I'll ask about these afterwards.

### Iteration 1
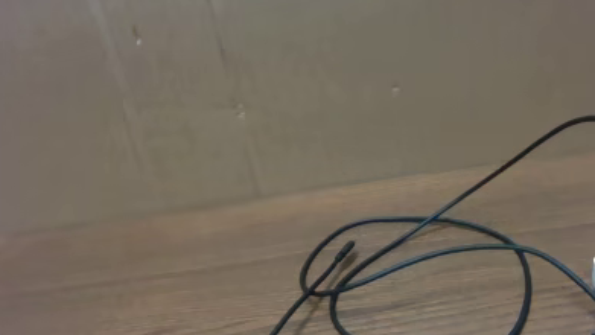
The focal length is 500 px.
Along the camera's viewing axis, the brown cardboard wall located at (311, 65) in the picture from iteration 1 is 0.599 m out.
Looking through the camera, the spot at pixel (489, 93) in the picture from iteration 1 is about 0.580 m away.

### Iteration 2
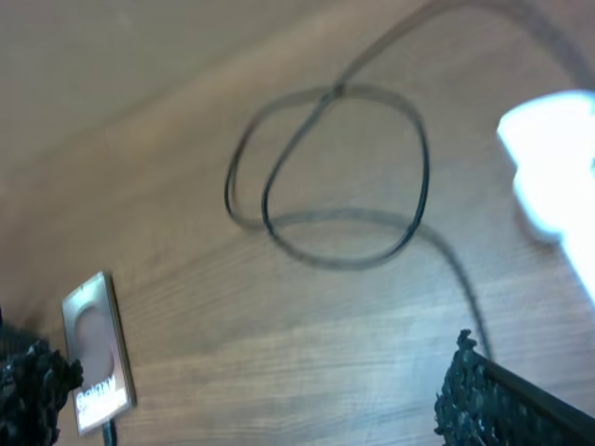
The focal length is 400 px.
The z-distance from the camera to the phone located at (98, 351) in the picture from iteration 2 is 0.430 m.

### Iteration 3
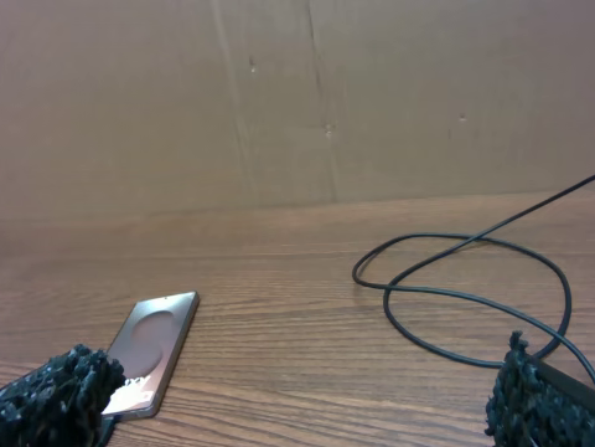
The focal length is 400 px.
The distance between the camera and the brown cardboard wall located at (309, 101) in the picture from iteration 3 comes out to 0.604 m.
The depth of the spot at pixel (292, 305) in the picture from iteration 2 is 0.369 m.
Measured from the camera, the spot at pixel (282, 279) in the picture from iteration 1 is 0.467 m away.
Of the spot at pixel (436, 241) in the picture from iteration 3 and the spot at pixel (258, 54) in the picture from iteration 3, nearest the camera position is the spot at pixel (436, 241) in the picture from iteration 3.
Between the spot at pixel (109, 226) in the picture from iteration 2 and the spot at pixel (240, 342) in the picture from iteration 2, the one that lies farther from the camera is the spot at pixel (109, 226) in the picture from iteration 2.
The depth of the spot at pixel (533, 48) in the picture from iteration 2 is 0.371 m.
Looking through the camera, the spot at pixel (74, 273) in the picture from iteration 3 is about 0.603 m away.
